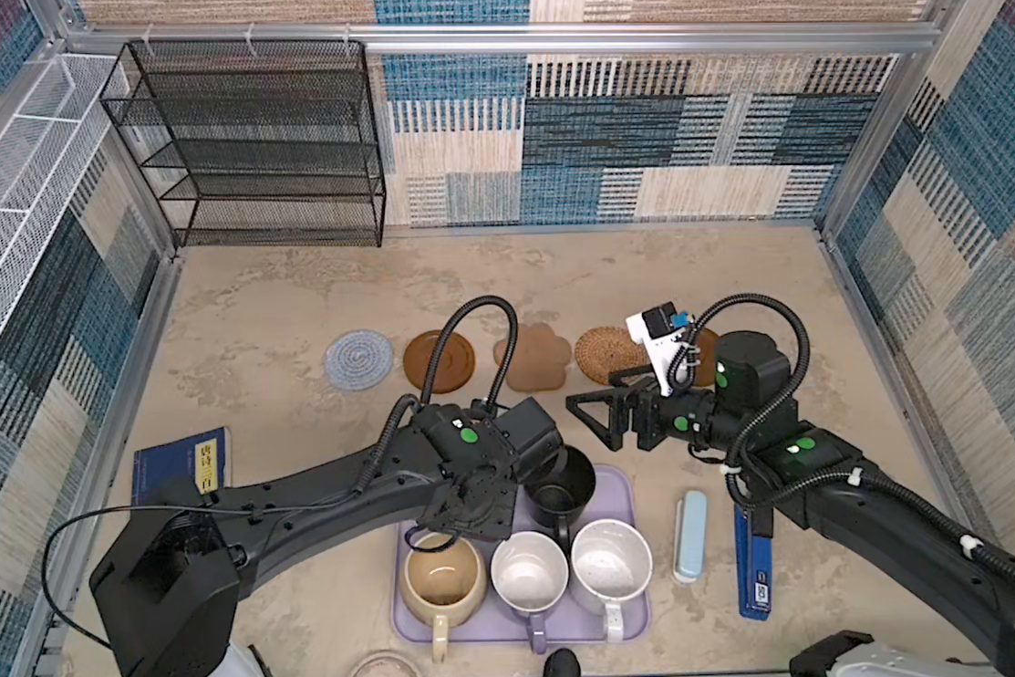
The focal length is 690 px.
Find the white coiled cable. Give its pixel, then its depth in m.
(372, 654), 0.788 m
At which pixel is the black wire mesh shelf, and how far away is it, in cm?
(242, 143), 112.1 cm
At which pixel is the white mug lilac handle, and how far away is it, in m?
(530, 569), 0.836 m
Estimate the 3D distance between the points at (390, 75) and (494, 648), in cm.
78.6
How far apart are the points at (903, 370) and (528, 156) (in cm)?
67.9
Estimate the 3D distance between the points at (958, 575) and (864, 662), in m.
0.201
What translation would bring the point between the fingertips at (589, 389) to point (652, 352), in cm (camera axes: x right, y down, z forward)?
5.3, -4.9, -7.9
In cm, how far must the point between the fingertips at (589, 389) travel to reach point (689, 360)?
13.2
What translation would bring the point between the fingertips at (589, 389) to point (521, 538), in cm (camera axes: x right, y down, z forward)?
-8.0, 17.2, -0.7
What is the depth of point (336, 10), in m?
0.942
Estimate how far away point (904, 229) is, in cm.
106.1
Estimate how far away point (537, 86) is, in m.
1.053
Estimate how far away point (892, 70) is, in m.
1.032
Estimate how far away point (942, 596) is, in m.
0.494
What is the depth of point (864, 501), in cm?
55.0
